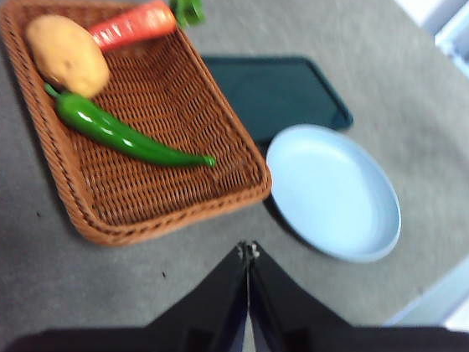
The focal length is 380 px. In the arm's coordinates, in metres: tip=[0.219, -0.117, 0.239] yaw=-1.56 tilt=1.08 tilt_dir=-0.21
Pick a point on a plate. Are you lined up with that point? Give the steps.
Plate: at (334, 194)
Going straight down, the gripper lands: below the image
Offset right in the image: about 0.210 m
Offset up in the image: about 0.233 m
Image right, in the arm's axes = (cos(yaw), sin(yaw)) = (cos(-1.56), sin(-1.56)) = (0.011, -1.000)
Image up, in the arm's axes = (-sin(yaw), cos(yaw)) = (1.000, 0.011)
Move = offset right * image right + offset up * image up = 0.210 * (0.011, -1.000) + 0.233 * (1.000, 0.011) = (0.235, -0.207) m
Target = tip + move = (0.219, -0.117) + (0.235, -0.207) = (0.454, -0.324) m
Distance to move = sqrt(0.235^2 + (-0.207)^2) = 0.313 m
Lined up (within 0.02 m)? 0.313 >= 0.02, so no
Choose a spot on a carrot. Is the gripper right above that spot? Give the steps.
Carrot: at (134, 25)
Going straight down, the gripper lands: below the image
Offset right in the image: about -0.078 m
Offset up in the image: about 0.337 m
Image right, in the arm's axes = (cos(yaw), sin(yaw)) = (cos(-1.56), sin(-1.56)) = (0.011, -1.000)
Image up, in the arm's axes = (-sin(yaw), cos(yaw)) = (1.000, 0.011)
Move = offset right * image right + offset up * image up = -0.078 * (0.011, -1.000) + 0.337 * (1.000, 0.011) = (0.336, 0.082) m
Target = tip + move = (0.219, -0.117) + (0.336, 0.082) = (0.555, -0.035) m
Distance to move = sqrt(0.336^2 + 0.082^2) = 0.346 m
Lined up (within 0.02 m)? 0.346 >= 0.02, so no
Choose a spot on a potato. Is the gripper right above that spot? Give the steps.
Potato: at (67, 53)
Going straight down, the gripper lands: below the image
Offset right in the image: about -0.126 m
Offset up in the image: about 0.256 m
Image right, in the arm's axes = (cos(yaw), sin(yaw)) = (cos(-1.56), sin(-1.56)) = (0.011, -1.000)
Image up, in the arm's axes = (-sin(yaw), cos(yaw)) = (1.000, 0.011)
Move = offset right * image right + offset up * image up = -0.126 * (0.011, -1.000) + 0.256 * (1.000, 0.011) = (0.255, 0.129) m
Target = tip + move = (0.219, -0.117) + (0.255, 0.129) = (0.474, 0.012) m
Distance to move = sqrt(0.255^2 + 0.129^2) = 0.286 m
Lined up (within 0.02 m)? 0.286 >= 0.02, so no
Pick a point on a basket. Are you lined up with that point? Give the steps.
Basket: at (142, 203)
Going straight down, the gripper lands: below the image
Offset right in the image: about -0.028 m
Offset up in the image: about 0.151 m
Image right, in the arm's axes = (cos(yaw), sin(yaw)) = (cos(-1.56), sin(-1.56)) = (0.011, -1.000)
Image up, in the arm's axes = (-sin(yaw), cos(yaw)) = (1.000, 0.011)
Move = offset right * image right + offset up * image up = -0.028 * (0.011, -1.000) + 0.151 * (1.000, 0.011) = (0.151, 0.030) m
Target = tip + move = (0.219, -0.117) + (0.151, 0.030) = (0.370, -0.087) m
Distance to move = sqrt(0.151^2 + 0.030^2) = 0.154 m
Lined up (within 0.02 m)? 0.154 >= 0.02, so no
